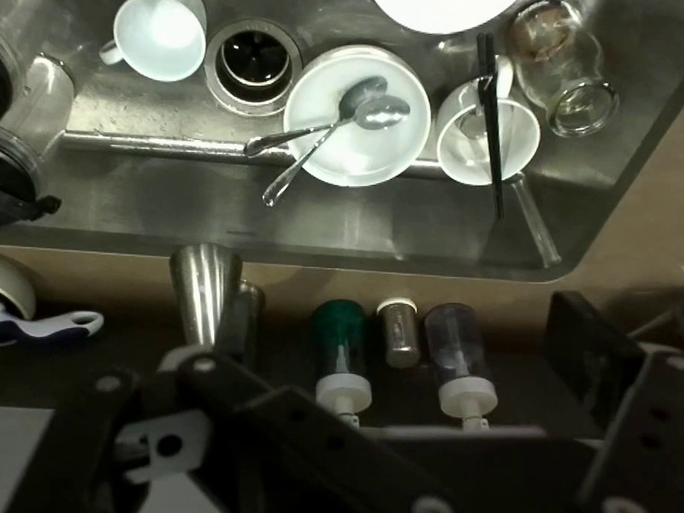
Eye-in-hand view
What is the depth value of the spot at pixel <45, 402>, in mm?
Answer: About 596 millimetres.
The spot at pixel <466, 30> is how far from the camera, in mm?
Answer: Depth: 603 millimetres.
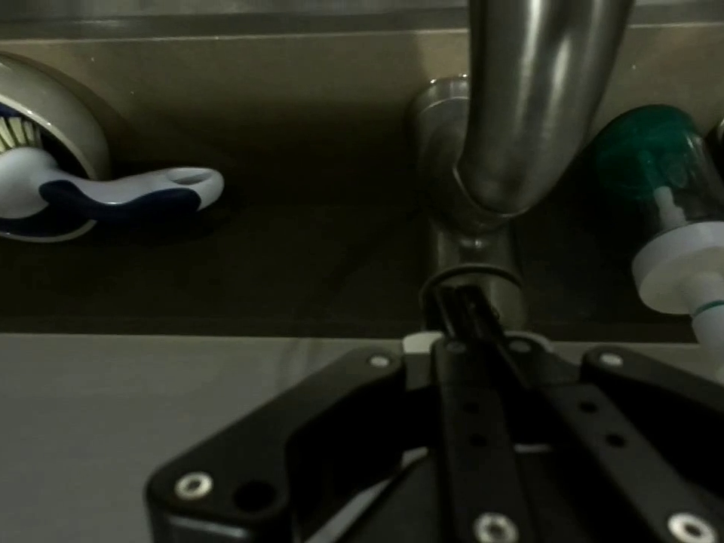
What is the depth value of the spot at pixel <22, 406>, in mm?
Answer: About 360 millimetres.
The spot at pixel <71, 275> is how far from the camera, in mm?
Answer: Depth: 401 millimetres.
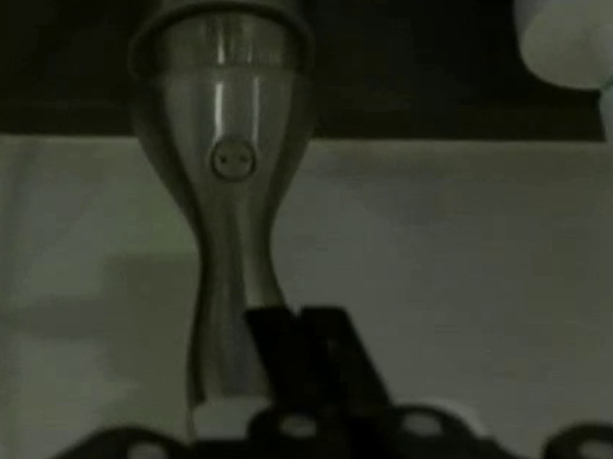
What is the depth value of the spot at pixel <253, 447>, in mm?
Answer: About 125 millimetres.
The spot at pixel <533, 301> is how far from the camera, in mm?
Answer: Depth: 403 millimetres.
